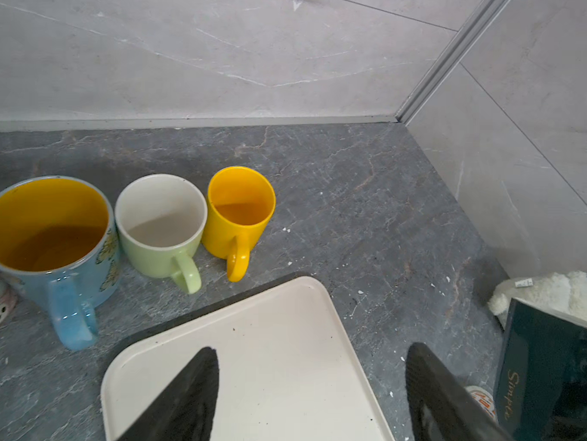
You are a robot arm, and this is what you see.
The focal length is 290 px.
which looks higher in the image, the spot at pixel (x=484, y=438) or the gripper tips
the gripper tips
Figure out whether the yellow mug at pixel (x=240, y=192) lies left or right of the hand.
left
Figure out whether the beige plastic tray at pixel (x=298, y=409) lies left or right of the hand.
left
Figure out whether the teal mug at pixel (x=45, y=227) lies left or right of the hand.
left
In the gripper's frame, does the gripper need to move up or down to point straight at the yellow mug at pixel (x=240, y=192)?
down
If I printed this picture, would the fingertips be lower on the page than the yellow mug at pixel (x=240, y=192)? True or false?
true
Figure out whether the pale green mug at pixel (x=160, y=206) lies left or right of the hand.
left
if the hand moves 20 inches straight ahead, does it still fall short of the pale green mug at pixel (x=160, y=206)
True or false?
false
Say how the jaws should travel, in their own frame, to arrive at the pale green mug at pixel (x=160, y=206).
17.2 centimetres left / 6.7 centimetres down / 23.2 centimetres forward
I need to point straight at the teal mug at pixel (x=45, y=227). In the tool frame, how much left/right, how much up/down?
25.8 centimetres left / 6.2 centimetres down
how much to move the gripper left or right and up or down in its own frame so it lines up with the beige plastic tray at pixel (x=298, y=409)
1.6 centimetres left / 26.8 centimetres down
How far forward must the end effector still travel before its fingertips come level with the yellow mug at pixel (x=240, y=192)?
29.2 centimetres
